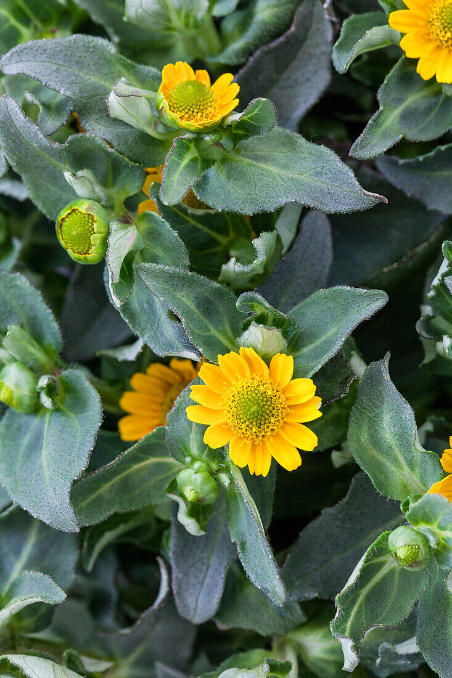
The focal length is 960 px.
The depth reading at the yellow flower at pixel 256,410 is 5.9 in.
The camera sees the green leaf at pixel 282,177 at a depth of 6.2 in.
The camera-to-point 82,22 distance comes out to 7.6 in.
